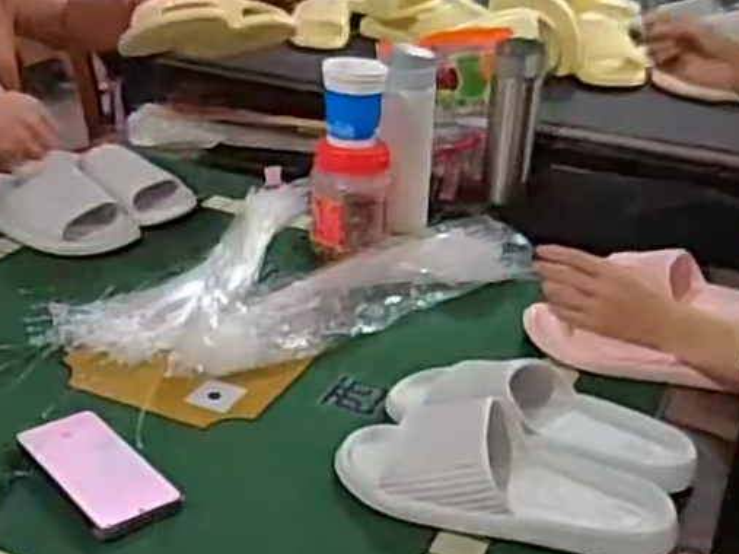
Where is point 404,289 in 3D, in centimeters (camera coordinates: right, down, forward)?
(3.8, 1.4, 110.4)

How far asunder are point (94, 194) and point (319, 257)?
310 millimetres

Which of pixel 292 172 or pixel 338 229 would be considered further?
pixel 292 172

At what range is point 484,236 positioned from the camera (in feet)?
3.928

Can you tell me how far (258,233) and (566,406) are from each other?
485 mm

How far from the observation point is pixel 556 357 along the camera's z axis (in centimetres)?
102.3

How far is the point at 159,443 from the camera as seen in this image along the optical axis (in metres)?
0.875

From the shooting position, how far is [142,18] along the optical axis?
1.384m

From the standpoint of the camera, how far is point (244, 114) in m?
1.667

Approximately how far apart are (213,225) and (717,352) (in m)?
0.615

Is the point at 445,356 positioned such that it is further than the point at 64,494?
Yes

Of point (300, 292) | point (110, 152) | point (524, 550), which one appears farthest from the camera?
point (110, 152)

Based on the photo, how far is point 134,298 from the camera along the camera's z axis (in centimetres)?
107.2

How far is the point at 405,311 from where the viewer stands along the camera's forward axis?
1.075m

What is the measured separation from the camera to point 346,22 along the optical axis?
5.452ft

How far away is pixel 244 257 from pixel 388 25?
26.95 inches

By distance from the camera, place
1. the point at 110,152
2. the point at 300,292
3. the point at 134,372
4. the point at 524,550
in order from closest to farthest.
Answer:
the point at 524,550
the point at 134,372
the point at 300,292
the point at 110,152

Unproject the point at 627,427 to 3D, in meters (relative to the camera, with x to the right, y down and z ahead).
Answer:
(0.223, 0.131, 0.878)

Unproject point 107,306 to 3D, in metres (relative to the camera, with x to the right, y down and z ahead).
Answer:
(-0.273, 0.031, 1.052)

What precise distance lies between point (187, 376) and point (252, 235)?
0.308 metres

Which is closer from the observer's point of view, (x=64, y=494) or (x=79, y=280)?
(x=64, y=494)

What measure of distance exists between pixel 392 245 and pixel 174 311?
0.276m

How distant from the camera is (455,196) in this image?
1396 mm
